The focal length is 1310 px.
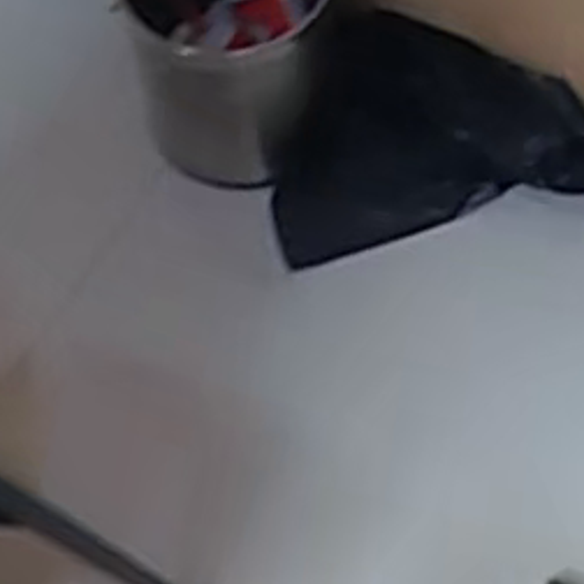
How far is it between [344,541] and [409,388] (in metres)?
0.18

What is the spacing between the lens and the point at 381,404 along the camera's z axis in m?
1.46

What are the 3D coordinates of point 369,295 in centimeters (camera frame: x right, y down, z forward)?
(8.8, 0.3, 148.4)

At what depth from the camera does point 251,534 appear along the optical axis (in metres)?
1.40

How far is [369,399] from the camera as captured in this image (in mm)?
1456

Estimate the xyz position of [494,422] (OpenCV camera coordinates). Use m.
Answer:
(0.221, 0.141, 1.442)

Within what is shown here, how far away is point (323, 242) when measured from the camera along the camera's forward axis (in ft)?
5.24

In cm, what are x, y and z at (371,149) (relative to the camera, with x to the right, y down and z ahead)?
(9.4, -16.7, 152.3)

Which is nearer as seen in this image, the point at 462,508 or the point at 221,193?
the point at 462,508

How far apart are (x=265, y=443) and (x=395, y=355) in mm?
176

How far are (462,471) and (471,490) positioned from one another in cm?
2.2

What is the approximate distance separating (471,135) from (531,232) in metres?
0.13

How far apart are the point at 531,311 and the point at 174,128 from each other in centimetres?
47.1

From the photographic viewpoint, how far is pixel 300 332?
58.10 inches

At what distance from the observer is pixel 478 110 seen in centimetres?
147.1

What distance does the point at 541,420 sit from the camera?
4.725 ft

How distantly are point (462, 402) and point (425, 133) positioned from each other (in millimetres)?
309

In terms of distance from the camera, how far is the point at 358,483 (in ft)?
4.64

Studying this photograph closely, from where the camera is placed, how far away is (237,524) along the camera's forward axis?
1.40 meters
